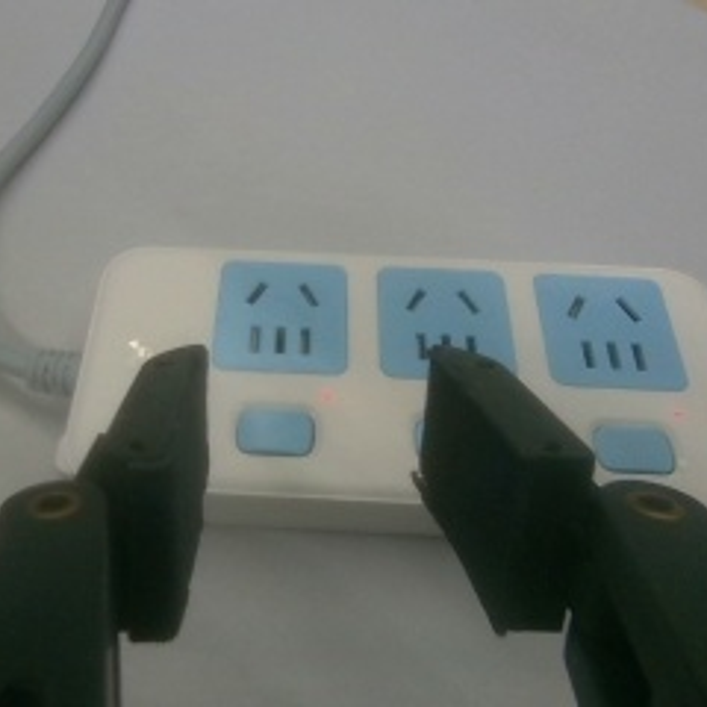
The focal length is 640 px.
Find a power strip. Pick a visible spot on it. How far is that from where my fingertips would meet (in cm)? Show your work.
Where the fingertips would meet: at (311, 390), depth ≈ 11.2 cm
Power strip: at (319, 325), depth ≈ 16.7 cm
Forward = object depth - fingertip depth = 16.7 - 11.2 = 5.5 cm
Right of the fingertips ≈ 0.6 cm
Down from the fingertips ≈ -1.4 cm
Straight-line distance = sqrt(forward^2 + right^2 + down^2) = sqrt(5.5^2 + 0.6^2 + (-1.4)^2) = 5.7 cm
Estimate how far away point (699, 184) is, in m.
0.233
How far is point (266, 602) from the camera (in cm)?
16.2
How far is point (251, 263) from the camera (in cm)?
17.7
